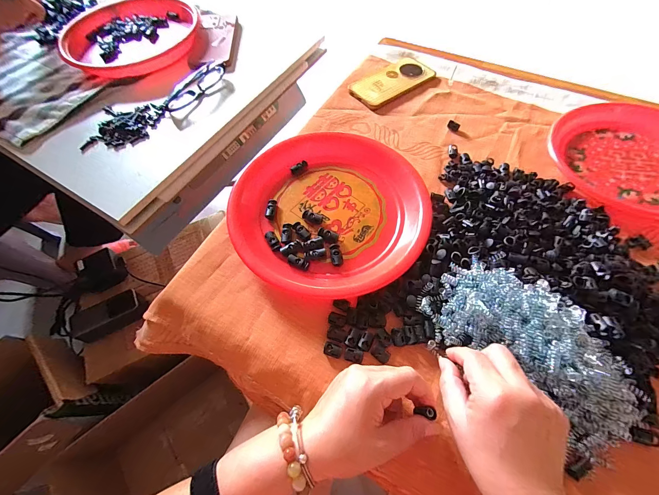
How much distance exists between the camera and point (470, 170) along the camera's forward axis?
0.426 m

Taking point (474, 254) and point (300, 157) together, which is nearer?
point (474, 254)

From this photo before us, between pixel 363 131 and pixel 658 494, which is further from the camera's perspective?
pixel 363 131

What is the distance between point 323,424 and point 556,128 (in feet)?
1.778

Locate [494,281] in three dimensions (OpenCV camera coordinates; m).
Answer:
(0.171, 0.036, 0.300)

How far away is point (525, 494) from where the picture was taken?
194 millimetres

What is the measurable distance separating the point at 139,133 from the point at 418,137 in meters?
0.443

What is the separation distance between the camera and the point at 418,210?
382 millimetres

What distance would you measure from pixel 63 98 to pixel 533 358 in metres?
0.771

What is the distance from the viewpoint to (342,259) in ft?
1.186

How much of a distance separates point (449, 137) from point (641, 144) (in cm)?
28.8

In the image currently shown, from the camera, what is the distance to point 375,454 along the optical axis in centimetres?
22.5

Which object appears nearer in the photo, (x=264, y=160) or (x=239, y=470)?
(x=239, y=470)

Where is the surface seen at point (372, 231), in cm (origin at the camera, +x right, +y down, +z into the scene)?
(5.7, -2.1, 38.4)

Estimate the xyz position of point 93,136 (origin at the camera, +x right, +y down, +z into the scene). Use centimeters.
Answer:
(-37.1, -17.4, 45.3)

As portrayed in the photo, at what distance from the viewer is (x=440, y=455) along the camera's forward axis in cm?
27.2

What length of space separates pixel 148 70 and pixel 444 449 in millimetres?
721

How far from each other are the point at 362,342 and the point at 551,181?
35.6 cm

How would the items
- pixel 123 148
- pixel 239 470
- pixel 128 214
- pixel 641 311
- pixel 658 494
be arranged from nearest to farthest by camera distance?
1. pixel 239 470
2. pixel 658 494
3. pixel 641 311
4. pixel 128 214
5. pixel 123 148

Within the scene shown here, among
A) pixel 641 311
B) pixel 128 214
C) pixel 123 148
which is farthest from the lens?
pixel 123 148

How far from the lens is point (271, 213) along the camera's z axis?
39.2cm

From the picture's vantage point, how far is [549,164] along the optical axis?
426 millimetres

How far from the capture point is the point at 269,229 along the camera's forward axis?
0.386 meters
